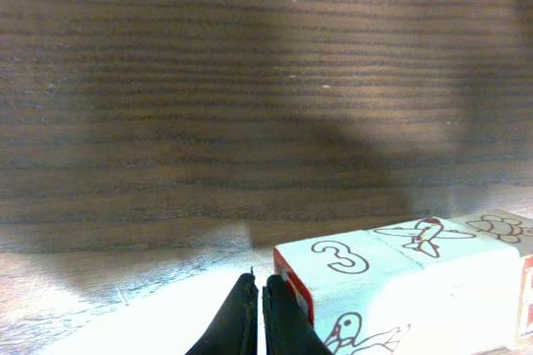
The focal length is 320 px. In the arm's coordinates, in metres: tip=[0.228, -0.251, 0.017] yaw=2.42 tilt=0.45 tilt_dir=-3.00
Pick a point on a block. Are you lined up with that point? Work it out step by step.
Block: at (403, 286)
Spot straight below the gripper: (238, 259)
Gap right in the picture ≈ 0.030 m
Gap up in the picture ≈ 0.008 m (as if seen from straight overhead; perspective puts the point's pixel below the landing spot)
Picture right, in the arm's axes = (cos(yaw), sin(yaw)) = (cos(2.42), sin(2.42)) = (-0.751, 0.661)
Picture up, in the arm's axes = (-sin(yaw), cos(yaw)) = (-0.661, -0.751)
Move = gap right × picture right + gap up × picture up = 0.030 × (-0.751, 0.661) + 0.008 × (-0.661, -0.751) = (-0.028, 0.014) m
New position = tip + move = (0.228, -0.251) + (-0.028, 0.014) = (0.200, -0.237) m
Distance to move = √((-0.028)² + 0.014²) = 0.031 m
Lined up (within 0.02 m)? 0.031 ≥ 0.02, so no
